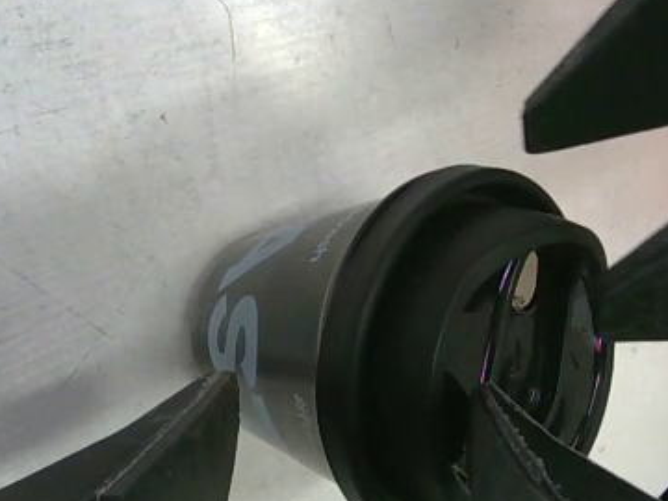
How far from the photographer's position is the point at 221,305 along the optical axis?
210 millimetres

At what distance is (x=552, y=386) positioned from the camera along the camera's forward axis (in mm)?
162

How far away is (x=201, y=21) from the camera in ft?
0.758

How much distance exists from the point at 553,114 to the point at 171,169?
0.112 m

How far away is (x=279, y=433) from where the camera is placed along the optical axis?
6.79 inches

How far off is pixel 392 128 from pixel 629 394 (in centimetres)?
20.8

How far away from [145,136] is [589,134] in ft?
0.416

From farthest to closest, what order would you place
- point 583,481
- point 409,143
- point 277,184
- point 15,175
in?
1. point 409,143
2. point 277,184
3. point 15,175
4. point 583,481

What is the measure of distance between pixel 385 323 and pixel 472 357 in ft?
0.064

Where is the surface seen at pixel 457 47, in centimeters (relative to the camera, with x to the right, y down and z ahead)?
(5.0, -8.1, 29.8)

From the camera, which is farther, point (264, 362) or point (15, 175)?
point (15, 175)

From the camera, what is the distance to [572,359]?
16.5 cm

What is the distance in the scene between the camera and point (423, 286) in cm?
14.1

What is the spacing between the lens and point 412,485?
139 mm

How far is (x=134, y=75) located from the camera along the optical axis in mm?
218

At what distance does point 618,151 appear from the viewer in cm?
36.8

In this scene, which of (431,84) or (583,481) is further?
(431,84)

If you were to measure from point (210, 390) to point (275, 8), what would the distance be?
6.08 inches

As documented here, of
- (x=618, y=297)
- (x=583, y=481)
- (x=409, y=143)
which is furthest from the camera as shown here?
(x=409, y=143)

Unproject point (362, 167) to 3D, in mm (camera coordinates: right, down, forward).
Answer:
(11, -29, 268)

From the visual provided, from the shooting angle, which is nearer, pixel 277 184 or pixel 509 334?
pixel 509 334

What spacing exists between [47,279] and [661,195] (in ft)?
1.061

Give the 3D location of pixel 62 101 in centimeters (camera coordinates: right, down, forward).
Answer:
(-7.4, -4.0, 20.6)
